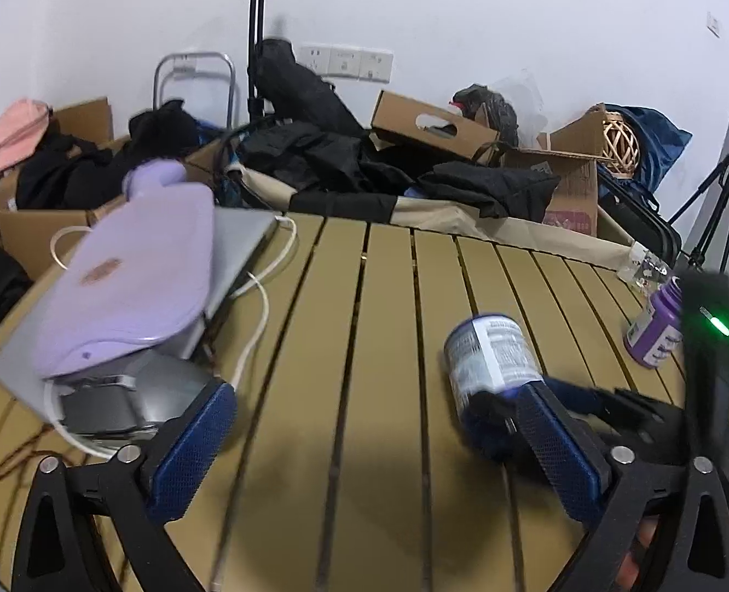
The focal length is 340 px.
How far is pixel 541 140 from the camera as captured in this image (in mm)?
778

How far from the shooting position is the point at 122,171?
51.1 cm

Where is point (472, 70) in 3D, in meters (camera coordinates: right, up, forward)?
(0.284, 0.599, 0.717)

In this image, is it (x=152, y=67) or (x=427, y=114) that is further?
(x=152, y=67)

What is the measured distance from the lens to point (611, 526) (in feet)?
0.14

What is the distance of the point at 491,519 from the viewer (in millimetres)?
170

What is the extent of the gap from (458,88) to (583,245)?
22.66 inches

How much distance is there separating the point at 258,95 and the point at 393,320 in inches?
24.41

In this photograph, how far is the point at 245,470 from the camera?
18.4 cm

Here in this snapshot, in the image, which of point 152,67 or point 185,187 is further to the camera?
point 152,67

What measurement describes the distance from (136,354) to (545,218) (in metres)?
0.62

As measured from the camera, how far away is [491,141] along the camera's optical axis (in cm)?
47.0

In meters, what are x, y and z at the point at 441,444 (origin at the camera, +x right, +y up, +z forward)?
(0.052, -0.103, 0.213)

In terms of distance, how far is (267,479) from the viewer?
0.592 ft

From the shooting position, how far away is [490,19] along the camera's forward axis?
614mm

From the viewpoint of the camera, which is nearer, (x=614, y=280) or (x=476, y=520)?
(x=476, y=520)

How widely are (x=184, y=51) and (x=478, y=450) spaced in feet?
3.76

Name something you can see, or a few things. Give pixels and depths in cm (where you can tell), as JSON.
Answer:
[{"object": "closed grey laptop", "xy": [236, 248], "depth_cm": 32.4}, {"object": "cup", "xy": [492, 359], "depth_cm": 20.6}, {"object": "lilac case", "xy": [127, 288], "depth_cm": 20.8}, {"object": "white cable", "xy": [264, 318]}]
